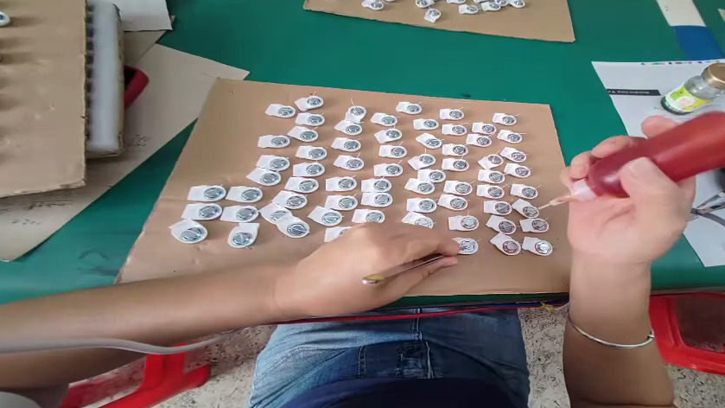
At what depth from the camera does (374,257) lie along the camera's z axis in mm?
154

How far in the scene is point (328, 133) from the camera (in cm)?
32.3

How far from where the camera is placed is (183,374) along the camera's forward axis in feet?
2.901

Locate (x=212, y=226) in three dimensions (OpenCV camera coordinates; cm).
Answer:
(-12.7, 2.7, 28.7)

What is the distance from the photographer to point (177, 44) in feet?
1.326

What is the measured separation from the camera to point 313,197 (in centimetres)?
28.8

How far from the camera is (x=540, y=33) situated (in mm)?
367

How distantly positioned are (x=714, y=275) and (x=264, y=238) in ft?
1.614

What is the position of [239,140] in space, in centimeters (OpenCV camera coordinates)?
(-12.2, -8.9, 32.9)

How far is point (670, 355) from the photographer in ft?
2.087

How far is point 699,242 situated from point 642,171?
279 millimetres

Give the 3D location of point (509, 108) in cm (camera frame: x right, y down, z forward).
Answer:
(19.2, -16.8, 31.7)

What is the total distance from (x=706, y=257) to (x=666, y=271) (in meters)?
0.047

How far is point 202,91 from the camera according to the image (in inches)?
14.20

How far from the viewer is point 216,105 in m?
0.351
